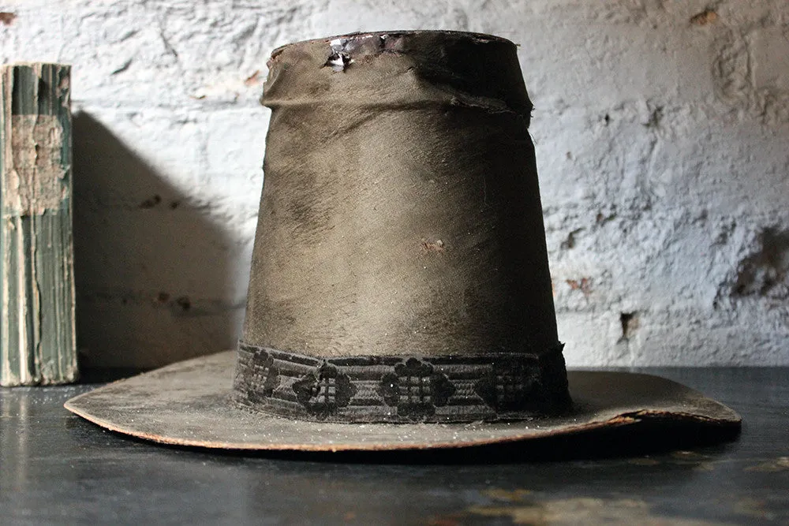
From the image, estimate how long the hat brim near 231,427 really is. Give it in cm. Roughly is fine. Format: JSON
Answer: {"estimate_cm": 38}
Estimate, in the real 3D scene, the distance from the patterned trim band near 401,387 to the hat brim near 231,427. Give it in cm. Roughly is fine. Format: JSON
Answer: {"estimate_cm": 10}
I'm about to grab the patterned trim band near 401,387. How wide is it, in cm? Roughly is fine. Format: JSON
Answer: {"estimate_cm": 3}
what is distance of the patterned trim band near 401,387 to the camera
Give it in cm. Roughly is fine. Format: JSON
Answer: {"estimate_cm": 81}
